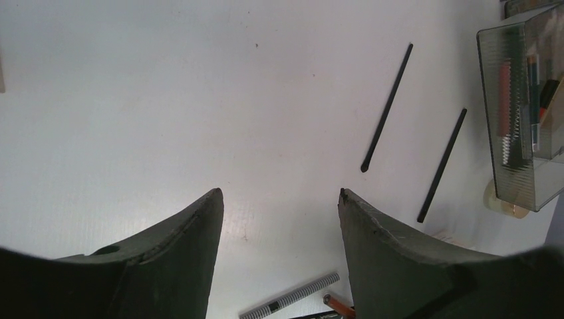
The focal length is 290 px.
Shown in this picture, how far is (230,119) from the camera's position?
0.876ft

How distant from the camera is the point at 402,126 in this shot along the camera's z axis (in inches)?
14.24

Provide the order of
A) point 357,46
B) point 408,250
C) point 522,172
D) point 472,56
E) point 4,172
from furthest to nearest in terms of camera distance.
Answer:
point 472,56 > point 522,172 > point 357,46 > point 4,172 > point 408,250

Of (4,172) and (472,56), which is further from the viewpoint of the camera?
(472,56)

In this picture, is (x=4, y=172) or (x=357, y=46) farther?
(x=357, y=46)

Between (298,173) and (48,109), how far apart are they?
8.72 inches

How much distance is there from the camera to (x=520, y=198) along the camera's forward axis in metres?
0.38

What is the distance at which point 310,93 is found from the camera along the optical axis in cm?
29.7

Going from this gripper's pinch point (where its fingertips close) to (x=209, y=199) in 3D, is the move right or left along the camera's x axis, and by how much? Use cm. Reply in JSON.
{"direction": "left", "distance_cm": 3.0}

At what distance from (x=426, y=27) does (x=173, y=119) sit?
0.32m

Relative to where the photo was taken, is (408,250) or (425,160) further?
(425,160)

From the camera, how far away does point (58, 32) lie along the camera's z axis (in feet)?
0.66

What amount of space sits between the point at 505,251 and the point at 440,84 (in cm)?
38.6

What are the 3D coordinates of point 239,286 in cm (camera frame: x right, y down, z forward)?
(-4.8, 13.5, 30.6)

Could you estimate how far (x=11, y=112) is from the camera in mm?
199

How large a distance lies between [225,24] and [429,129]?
0.29 m

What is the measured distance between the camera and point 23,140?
0.673 feet

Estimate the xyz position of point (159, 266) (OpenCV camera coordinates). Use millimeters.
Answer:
(-32, 27, 73)

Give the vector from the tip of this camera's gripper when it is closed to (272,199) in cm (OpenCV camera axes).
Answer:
(-1.0, 2.3, 15.3)

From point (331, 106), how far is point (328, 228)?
14.5 centimetres

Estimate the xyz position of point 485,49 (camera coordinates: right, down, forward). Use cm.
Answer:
(23.0, -12.6, 32.1)

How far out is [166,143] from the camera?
247mm

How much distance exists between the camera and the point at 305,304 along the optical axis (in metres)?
0.35

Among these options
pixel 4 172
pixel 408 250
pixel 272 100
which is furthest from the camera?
pixel 272 100

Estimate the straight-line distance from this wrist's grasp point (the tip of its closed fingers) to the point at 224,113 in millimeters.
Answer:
140

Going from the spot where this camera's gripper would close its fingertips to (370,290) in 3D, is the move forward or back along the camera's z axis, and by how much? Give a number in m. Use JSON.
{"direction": "back", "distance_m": 0.055}

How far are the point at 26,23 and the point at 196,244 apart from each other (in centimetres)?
21.1
